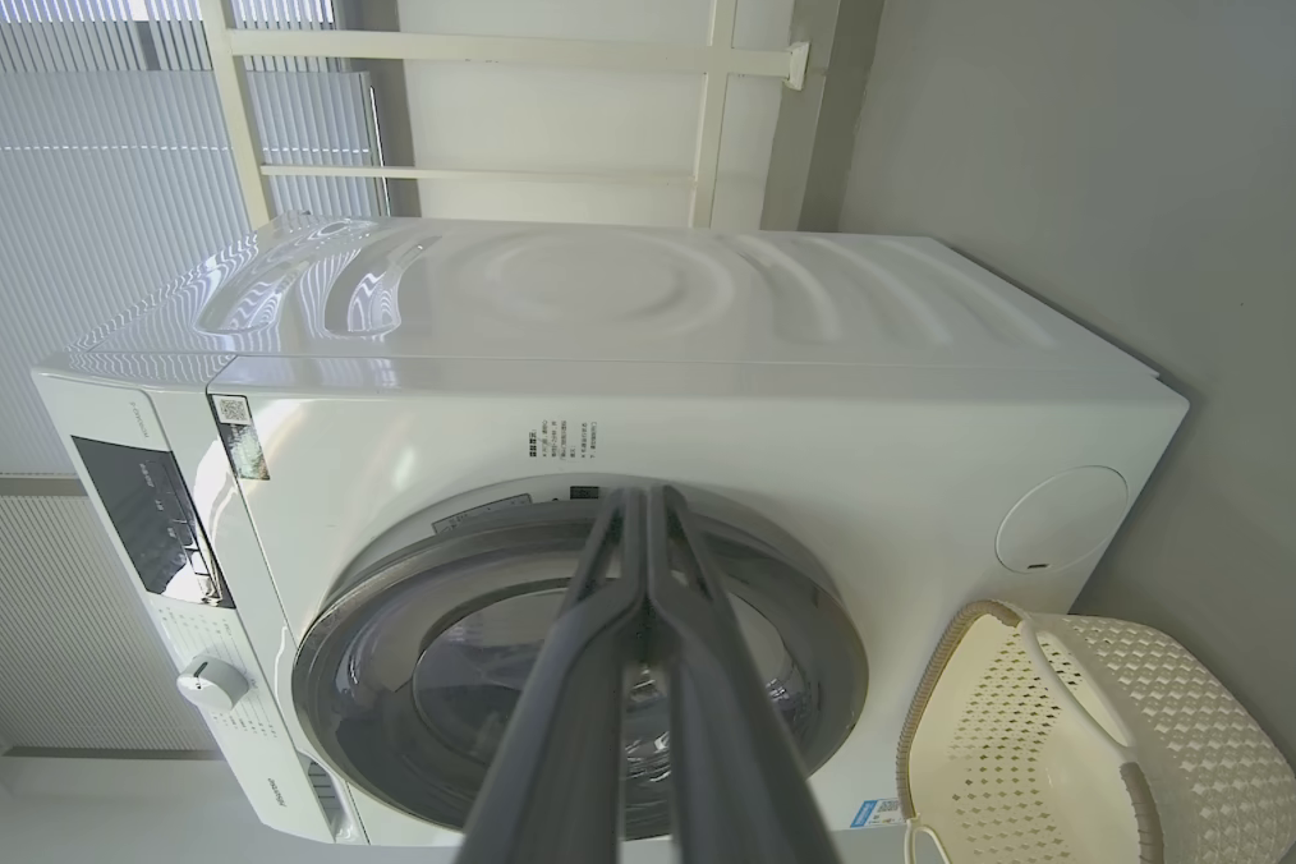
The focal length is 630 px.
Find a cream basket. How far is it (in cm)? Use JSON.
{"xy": [1138, 750], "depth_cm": 34.0}
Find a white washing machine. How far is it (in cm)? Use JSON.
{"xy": [628, 313], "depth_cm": 49.3}
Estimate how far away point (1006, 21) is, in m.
0.657
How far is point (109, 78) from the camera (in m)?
1.053
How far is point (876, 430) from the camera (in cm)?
41.6
